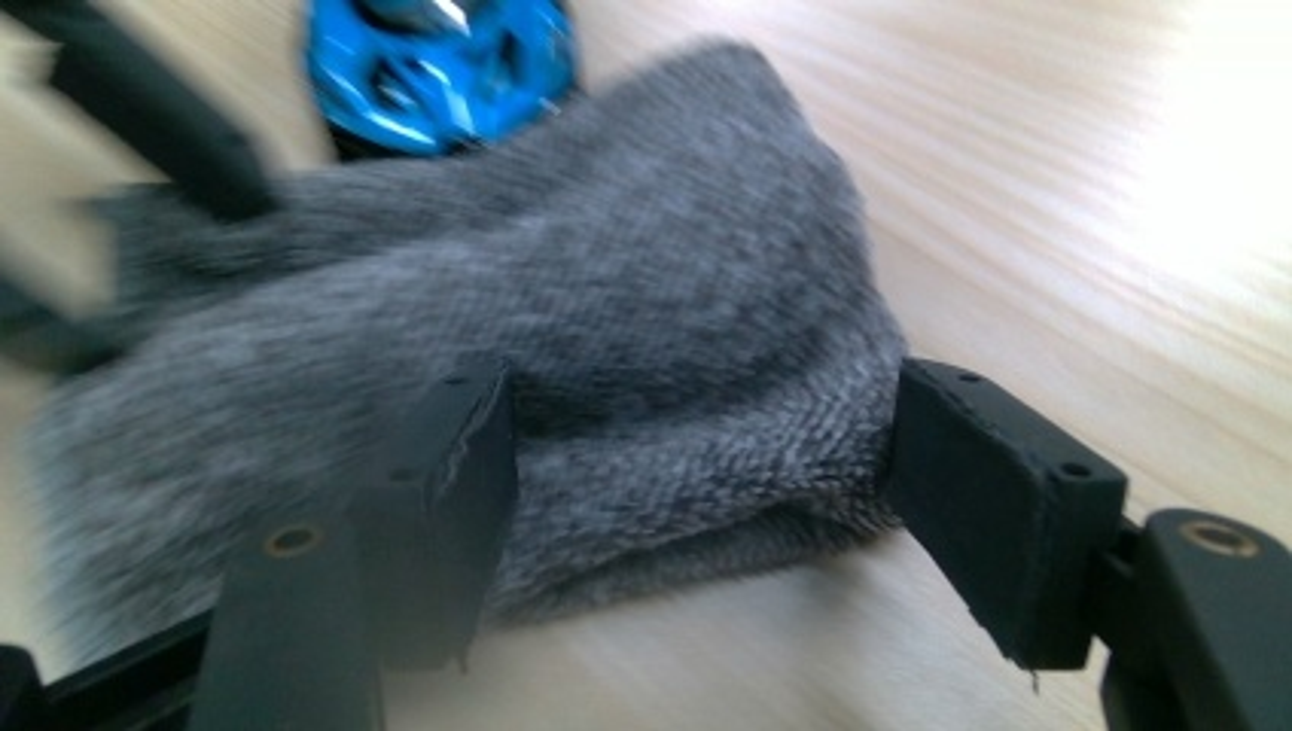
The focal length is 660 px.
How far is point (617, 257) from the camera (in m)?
0.111
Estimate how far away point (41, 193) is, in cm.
17.1
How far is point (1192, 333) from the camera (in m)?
0.144
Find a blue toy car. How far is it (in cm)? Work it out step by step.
Location: (437, 71)
Edge pixels: (312, 79), (574, 79)
Size in pixels = 574 - 312 = 262 px
Real size ≈ 6.1 cm
Depth = focal length * real size / size in pixels = 660 * 6.1 / 262 = 15.4 cm
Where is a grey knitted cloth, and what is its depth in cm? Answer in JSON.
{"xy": [626, 251], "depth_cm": 11.2}
